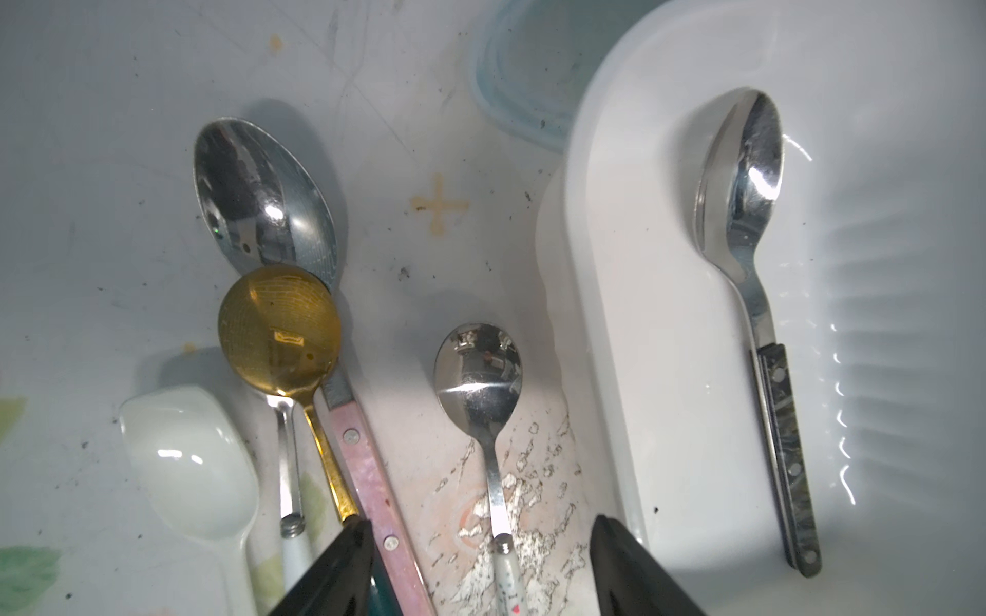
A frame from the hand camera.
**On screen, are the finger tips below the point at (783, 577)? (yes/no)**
No.

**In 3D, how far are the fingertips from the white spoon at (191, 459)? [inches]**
The gap is 4.4 in.

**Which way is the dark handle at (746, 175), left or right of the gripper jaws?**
The dark handle at (746, 175)? right.

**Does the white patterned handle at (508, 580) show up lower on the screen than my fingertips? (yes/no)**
Yes.

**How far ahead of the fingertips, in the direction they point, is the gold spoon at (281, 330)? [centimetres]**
Looks like 4.7 cm.

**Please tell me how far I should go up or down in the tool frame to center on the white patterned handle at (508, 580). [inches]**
Move 3.1 in down.

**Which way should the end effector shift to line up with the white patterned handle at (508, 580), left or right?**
Should be right.

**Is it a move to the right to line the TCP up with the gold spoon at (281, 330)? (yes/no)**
no

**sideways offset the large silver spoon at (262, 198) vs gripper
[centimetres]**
7.3 cm left or so.

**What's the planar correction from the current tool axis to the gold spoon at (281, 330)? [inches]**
It's 2.9 in left and 1.2 in up.

